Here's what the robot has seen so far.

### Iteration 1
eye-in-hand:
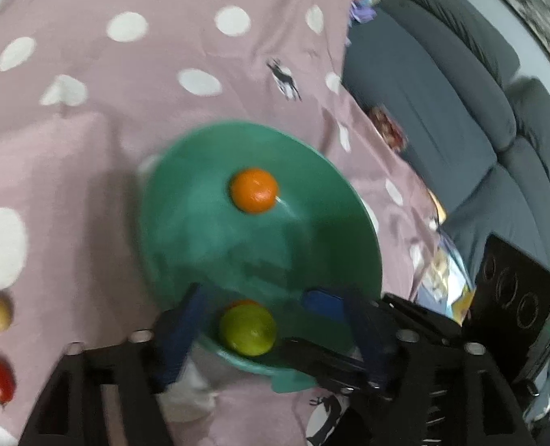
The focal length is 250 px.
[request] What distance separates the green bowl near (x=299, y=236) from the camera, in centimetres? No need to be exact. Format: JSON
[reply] {"value_cm": 28}
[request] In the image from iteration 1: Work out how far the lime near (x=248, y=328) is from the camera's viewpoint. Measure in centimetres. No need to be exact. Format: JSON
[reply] {"value_cm": 17}

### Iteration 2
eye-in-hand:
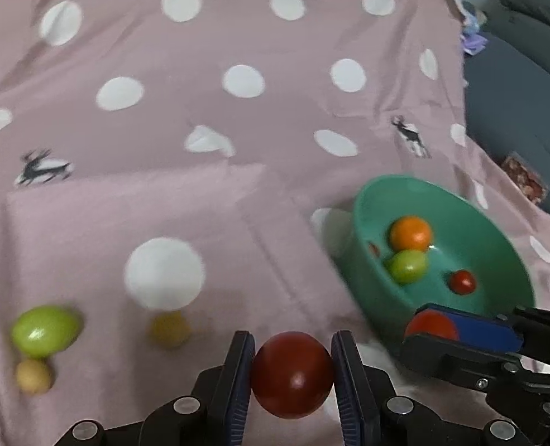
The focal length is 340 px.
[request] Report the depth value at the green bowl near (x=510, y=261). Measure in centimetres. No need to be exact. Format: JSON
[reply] {"value_cm": 31}

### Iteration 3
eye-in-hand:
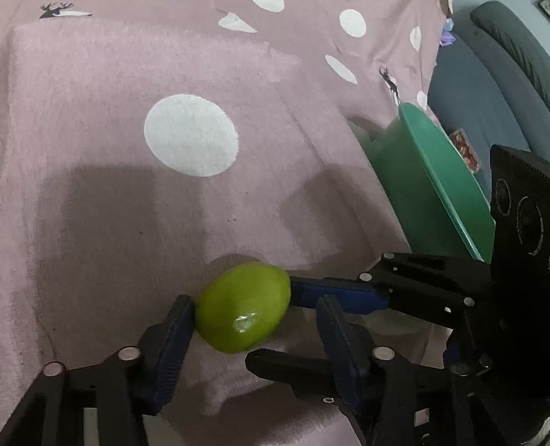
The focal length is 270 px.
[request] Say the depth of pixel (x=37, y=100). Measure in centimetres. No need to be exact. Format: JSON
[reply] {"value_cm": 11}
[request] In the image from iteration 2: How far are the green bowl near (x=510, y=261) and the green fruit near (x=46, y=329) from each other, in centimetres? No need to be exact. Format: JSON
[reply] {"value_cm": 42}
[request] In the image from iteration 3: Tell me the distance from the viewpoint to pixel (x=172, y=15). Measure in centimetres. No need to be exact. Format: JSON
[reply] {"value_cm": 22}

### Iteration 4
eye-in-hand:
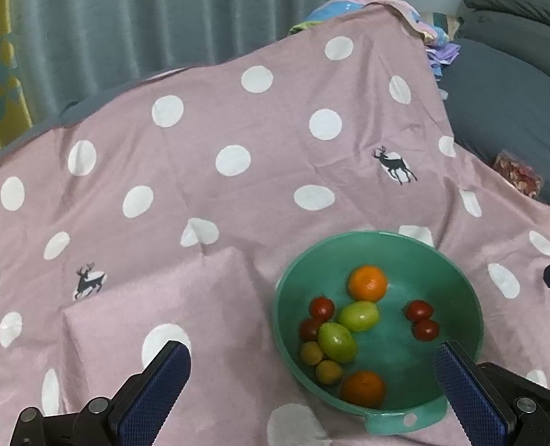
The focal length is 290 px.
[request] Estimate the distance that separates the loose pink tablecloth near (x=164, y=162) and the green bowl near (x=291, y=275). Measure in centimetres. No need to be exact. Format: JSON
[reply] {"value_cm": 39}
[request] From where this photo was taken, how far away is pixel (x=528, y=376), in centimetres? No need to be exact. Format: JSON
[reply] {"value_cm": 22}
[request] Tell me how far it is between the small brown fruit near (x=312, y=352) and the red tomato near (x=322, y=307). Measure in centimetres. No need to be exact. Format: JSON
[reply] {"value_cm": 6}
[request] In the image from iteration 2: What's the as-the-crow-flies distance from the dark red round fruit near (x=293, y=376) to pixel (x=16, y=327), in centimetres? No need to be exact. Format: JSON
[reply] {"value_cm": 20}
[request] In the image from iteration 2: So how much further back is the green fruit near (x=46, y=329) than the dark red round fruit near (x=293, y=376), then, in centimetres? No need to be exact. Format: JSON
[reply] {"value_cm": 9}
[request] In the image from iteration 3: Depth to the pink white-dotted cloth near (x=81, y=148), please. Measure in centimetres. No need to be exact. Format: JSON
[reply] {"value_cm": 12}
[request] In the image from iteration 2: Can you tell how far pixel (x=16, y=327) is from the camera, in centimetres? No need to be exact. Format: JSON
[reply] {"value_cm": 18}
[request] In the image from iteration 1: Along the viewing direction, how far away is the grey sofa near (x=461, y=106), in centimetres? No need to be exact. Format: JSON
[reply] {"value_cm": 57}
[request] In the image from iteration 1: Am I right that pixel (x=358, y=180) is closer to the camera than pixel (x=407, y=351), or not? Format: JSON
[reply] {"value": false}
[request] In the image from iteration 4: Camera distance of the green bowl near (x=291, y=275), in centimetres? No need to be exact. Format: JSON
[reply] {"value_cm": 29}
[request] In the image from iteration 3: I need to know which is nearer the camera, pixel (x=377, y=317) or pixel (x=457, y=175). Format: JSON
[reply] {"value": "pixel (x=377, y=317)"}
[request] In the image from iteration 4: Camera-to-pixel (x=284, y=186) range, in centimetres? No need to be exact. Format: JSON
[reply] {"value_cm": 52}
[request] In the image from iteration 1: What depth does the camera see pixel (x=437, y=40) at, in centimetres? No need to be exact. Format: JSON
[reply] {"value_cm": 53}
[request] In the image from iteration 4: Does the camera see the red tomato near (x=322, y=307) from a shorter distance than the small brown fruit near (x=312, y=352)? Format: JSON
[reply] {"value": false}
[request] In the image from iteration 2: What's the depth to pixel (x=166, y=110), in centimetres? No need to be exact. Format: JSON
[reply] {"value_cm": 44}
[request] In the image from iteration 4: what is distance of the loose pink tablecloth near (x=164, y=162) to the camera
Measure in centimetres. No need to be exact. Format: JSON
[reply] {"value_cm": 55}
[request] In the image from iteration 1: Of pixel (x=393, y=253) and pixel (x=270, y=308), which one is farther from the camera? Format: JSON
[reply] {"value": "pixel (x=393, y=253)"}
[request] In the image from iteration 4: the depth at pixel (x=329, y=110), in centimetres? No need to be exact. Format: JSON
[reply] {"value_cm": 58}
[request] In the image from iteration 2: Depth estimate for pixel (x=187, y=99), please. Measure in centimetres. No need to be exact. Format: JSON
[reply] {"value_cm": 47}
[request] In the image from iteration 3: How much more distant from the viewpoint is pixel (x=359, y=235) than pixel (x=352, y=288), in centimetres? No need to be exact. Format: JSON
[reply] {"value_cm": 5}
